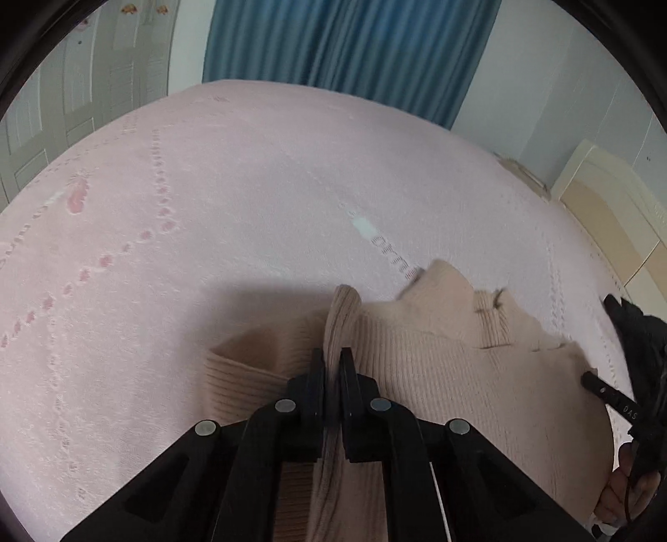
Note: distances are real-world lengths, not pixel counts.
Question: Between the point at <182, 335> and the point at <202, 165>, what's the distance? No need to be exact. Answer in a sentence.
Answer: I'd say 24cm.

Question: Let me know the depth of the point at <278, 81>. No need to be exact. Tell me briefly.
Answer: 134cm from the camera.

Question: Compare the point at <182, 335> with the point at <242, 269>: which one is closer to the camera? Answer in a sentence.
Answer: The point at <182, 335> is nearer.

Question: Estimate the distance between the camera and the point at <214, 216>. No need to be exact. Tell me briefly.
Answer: 22cm, roughly.

